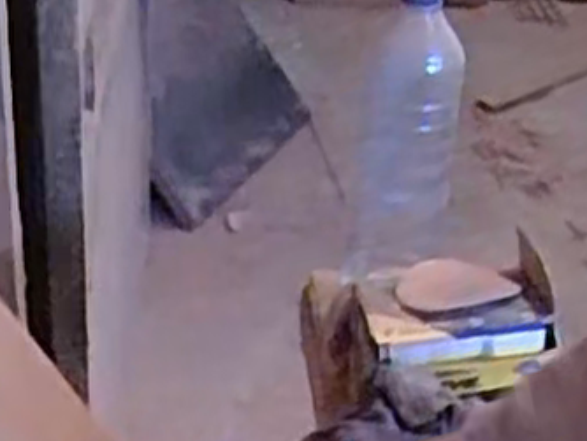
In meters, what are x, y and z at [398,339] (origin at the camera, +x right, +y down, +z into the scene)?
(0.074, 0.084, 0.869)

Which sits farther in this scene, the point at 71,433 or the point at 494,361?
the point at 71,433

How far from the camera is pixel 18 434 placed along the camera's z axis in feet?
3.088

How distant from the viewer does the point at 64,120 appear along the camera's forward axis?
1.211m

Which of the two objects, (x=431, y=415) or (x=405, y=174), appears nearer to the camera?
(x=431, y=415)

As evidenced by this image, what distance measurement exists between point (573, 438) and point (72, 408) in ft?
2.238

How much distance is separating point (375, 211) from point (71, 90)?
35.8 cm

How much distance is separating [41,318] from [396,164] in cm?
52.1

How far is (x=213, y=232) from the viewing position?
2.838 m

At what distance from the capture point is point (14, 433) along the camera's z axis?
3.083ft

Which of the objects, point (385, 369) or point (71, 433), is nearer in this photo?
point (385, 369)

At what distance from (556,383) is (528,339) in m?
0.526

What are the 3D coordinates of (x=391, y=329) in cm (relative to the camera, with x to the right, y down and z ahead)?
(6.9, 7.7, 87.3)

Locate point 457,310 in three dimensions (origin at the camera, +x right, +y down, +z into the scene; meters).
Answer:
(0.118, 0.064, 0.880)

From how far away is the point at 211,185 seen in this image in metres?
2.835

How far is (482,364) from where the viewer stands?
0.879 m

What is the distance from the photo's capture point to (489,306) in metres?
0.889

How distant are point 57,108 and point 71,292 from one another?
0.720 ft

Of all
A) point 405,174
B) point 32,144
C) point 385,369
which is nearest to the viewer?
point 385,369

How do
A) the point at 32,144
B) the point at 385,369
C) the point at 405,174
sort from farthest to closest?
1. the point at 32,144
2. the point at 405,174
3. the point at 385,369

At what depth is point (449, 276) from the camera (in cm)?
92.9

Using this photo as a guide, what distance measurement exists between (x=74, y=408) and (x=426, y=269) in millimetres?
297

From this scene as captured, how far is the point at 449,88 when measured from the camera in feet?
3.112
